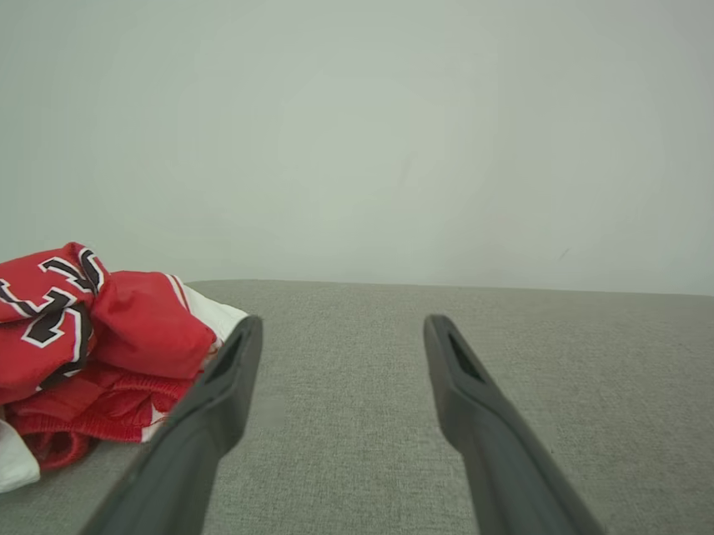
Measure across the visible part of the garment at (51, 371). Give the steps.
Physical size ≈ 12.1 cm
Endpoints: (11, 261), (82, 454)
Size in the image = √((82 - 11)² + (454 - 261)²) = 206 px
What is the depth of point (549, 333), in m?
0.360
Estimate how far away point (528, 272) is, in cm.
61.6
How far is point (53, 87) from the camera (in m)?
0.573
